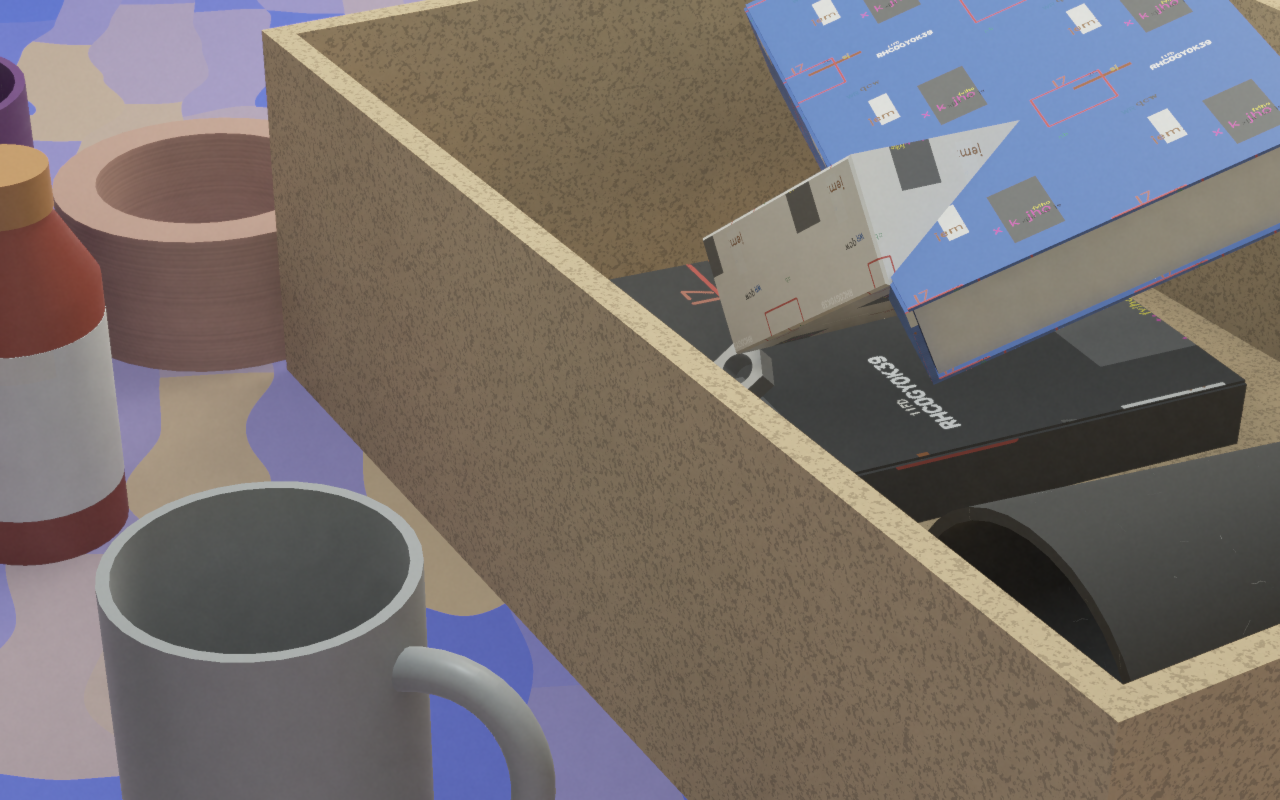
Prompt: What's the 3D distance point 807,414 to point 1140,553? Round it.
Response: about 23 centimeters

Prompt: Where along the depth axis is point 807,414, counting from the camera? Round it.
Response: about 69 centimeters

Prompt: What is the depth value of point 113,660? Round it.
Response: about 50 centimeters

